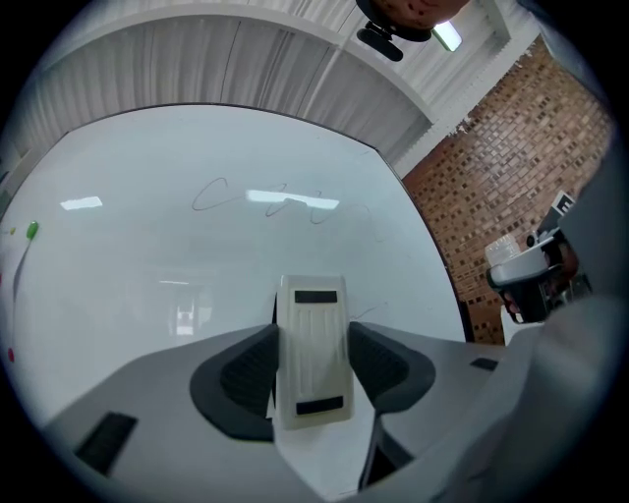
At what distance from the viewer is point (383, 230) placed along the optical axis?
0.26 metres

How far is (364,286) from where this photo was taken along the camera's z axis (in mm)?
185

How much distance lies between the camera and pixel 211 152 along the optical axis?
196 millimetres

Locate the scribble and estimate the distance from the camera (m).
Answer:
(279, 201), 0.198 m

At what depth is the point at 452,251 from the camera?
122.4 cm

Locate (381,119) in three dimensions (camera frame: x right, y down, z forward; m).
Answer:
(0.823, -1.580, 1.375)

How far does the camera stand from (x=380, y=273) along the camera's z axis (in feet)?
0.68

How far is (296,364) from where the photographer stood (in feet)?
0.27

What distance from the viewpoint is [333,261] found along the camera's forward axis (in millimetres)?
186

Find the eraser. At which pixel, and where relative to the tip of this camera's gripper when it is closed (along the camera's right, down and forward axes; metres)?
(313, 349), offset (-0.009, 0.013, -0.023)

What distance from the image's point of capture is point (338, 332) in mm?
94

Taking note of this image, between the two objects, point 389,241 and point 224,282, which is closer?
point 224,282

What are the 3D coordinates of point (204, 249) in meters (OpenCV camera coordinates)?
(-0.112, 0.000, 0.133)

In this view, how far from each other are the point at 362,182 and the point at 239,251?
297 millimetres

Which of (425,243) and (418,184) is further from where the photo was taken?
(418,184)

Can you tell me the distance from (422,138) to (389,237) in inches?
87.13

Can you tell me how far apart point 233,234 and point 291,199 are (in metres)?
0.10

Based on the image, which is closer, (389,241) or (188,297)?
(188,297)

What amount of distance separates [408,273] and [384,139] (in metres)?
2.23
